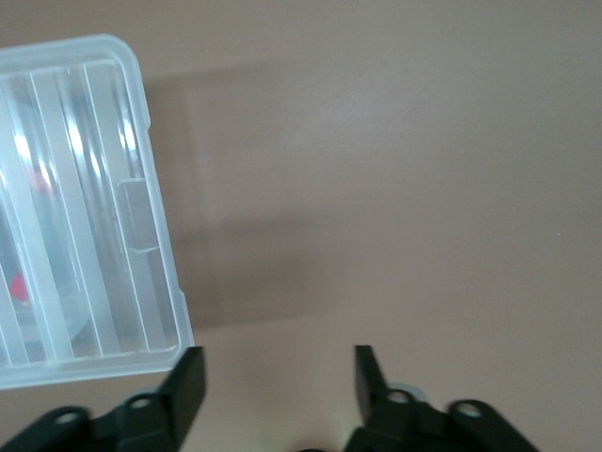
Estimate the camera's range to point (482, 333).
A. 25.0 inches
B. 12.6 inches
A.
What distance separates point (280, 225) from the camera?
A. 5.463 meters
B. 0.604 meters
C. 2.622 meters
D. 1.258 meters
B.
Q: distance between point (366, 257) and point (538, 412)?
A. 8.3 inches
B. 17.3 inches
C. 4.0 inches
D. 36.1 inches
B.
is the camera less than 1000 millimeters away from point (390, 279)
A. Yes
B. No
A.
